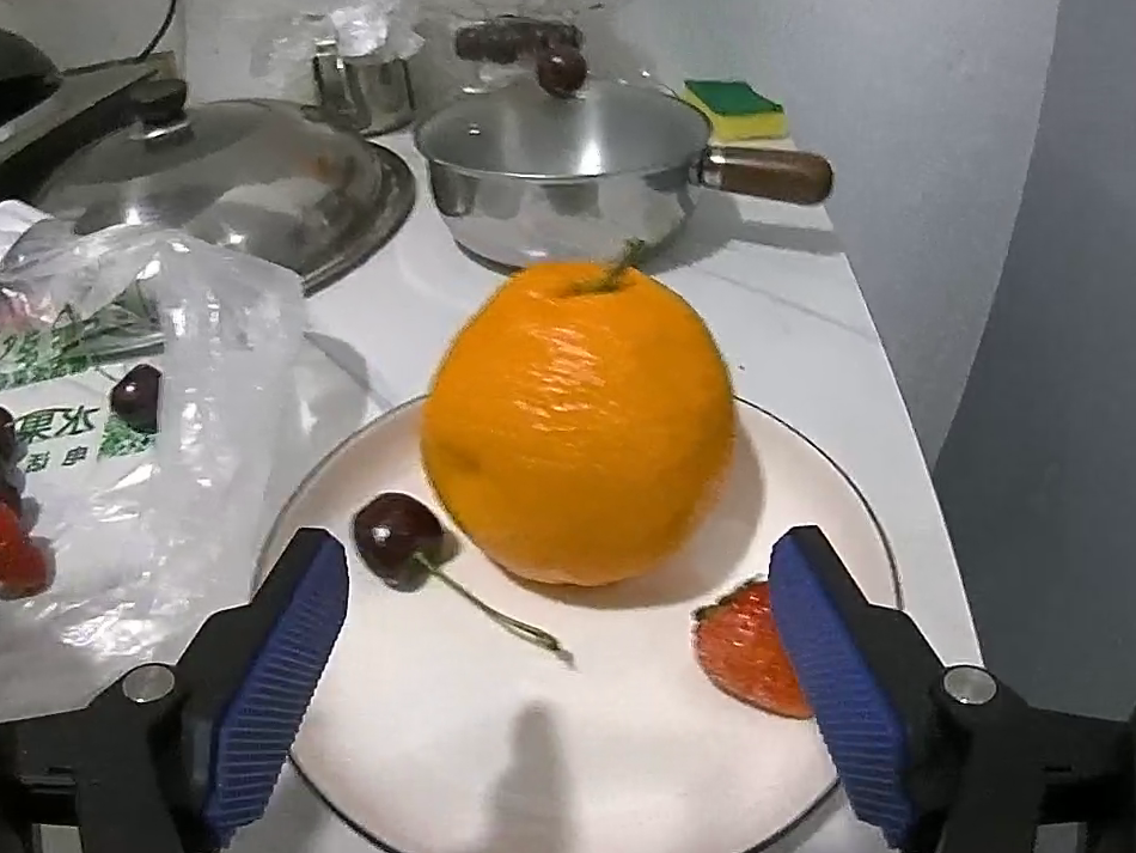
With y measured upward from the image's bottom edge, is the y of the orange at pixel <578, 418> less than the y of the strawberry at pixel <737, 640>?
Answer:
No
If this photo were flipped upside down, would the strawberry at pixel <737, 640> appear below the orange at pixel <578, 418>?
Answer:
No
